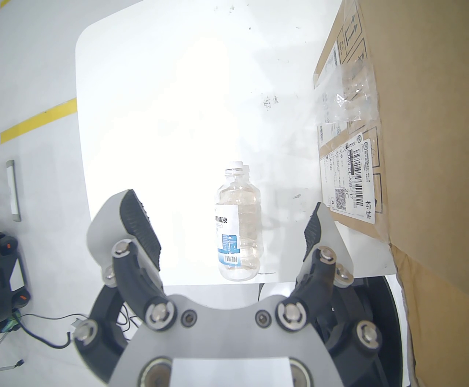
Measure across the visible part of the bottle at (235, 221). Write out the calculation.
Actual span ≈ 7.8 cm
Opposite edges: (214, 222), (261, 220)
Span in pixels = √((261 - 214)² + (222 - 220)²) = 47 px
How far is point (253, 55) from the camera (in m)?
0.294
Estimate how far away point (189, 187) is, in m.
0.329
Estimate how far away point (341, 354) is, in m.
0.056
